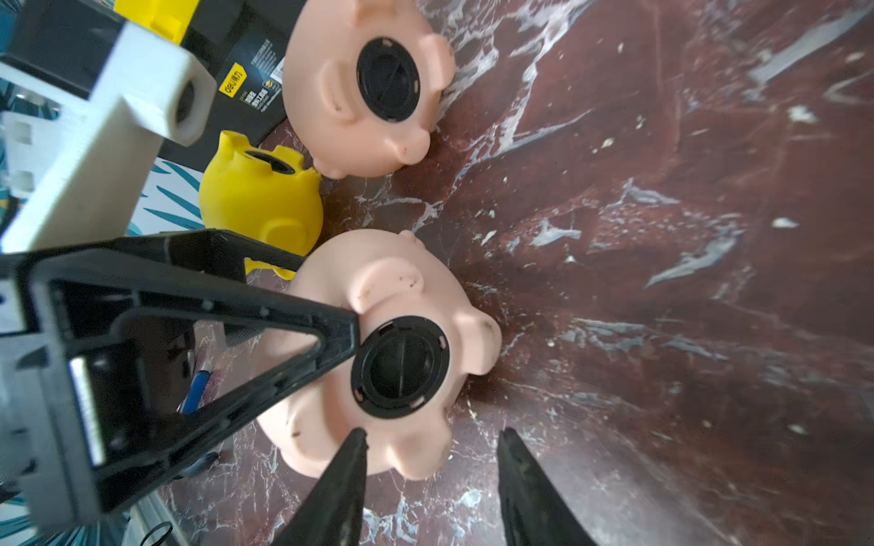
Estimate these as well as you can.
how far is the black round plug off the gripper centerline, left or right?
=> left 1.3 cm
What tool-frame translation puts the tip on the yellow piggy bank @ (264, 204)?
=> left 13.9 cm / up 1.9 cm / forward 18.8 cm
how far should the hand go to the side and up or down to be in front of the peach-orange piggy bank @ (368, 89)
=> left 3.8 cm / up 9.5 cm
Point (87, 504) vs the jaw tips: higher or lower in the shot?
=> lower
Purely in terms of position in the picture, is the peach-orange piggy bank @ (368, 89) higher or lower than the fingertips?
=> higher
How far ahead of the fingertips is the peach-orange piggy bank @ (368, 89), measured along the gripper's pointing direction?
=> 14.5 cm
